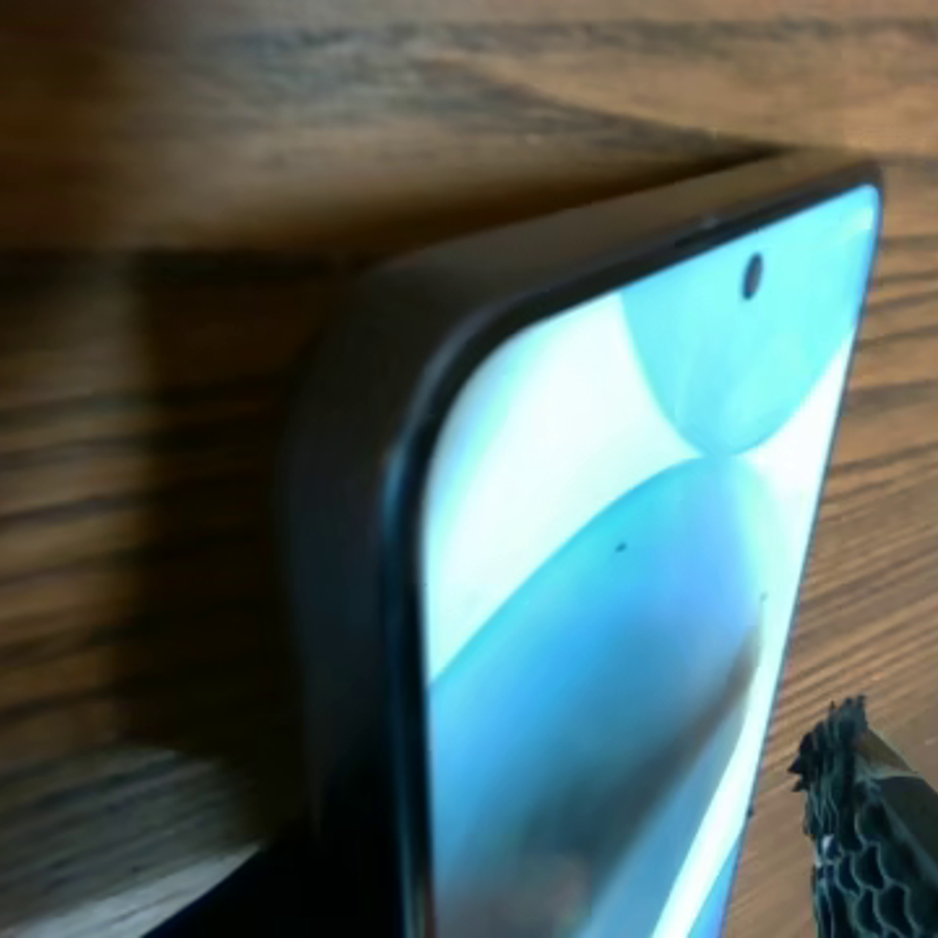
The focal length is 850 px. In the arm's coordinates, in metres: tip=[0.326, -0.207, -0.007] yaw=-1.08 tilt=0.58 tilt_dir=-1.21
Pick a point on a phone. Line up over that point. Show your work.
Phone: pixel (566, 407)
Going straight down, the gripper lands at: (530, 700)
Offset right in the picture ≈ -0.007 m, after correcting for the viewing angle (in raw pixels, the point is right of the landing spot)
Offset up in the picture ≈ 0.050 m
Picture right, in the arm's axes = (cos(yaw), sin(yaw)) = (cos(-1.08), sin(-1.08)) = (0.471, -0.882)
Picture up, in the arm's axes = (-sin(yaw), cos(yaw)) = (0.882, 0.471)
Move = offset right × picture right + offset up × picture up = -0.007 × (0.471, -0.882) + 0.050 × (0.882, 0.471) = (0.041, 0.030) m
Goal = tip + move = (0.326, -0.207) + (0.041, 0.030) = (0.367, -0.177) m
Distance to move = √(0.041² + 0.030²) = 0.051 m
Lined up already (within 0.02 m)? 0.051 ≥ 0.02, so no
